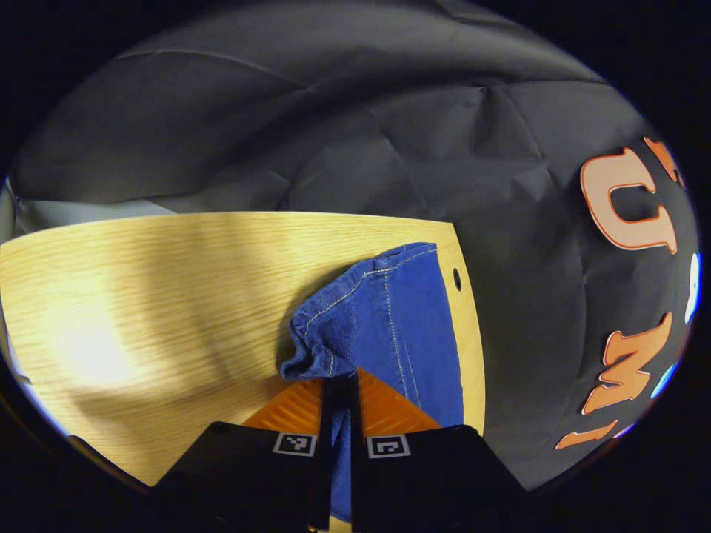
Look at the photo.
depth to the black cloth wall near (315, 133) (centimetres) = 54.3
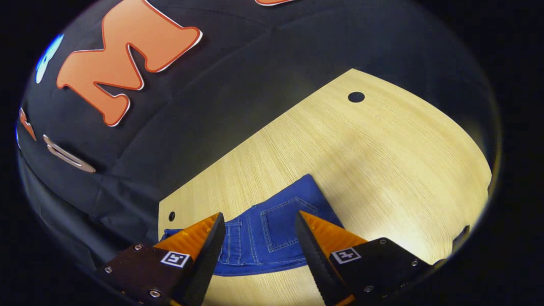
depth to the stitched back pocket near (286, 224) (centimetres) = 30.5
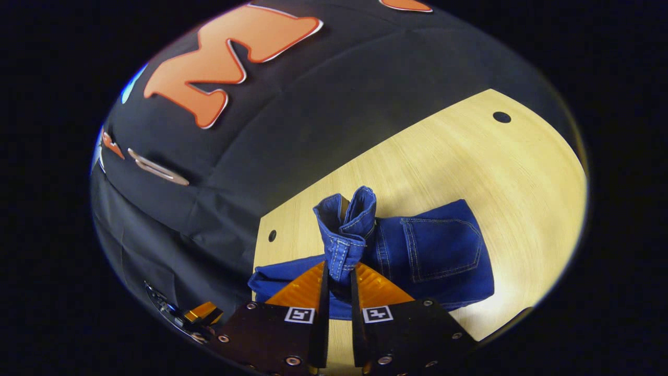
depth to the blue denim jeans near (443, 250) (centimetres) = 20.0
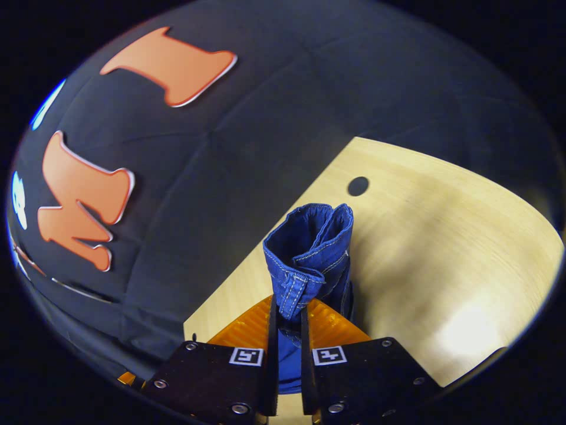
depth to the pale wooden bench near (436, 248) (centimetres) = 20.2
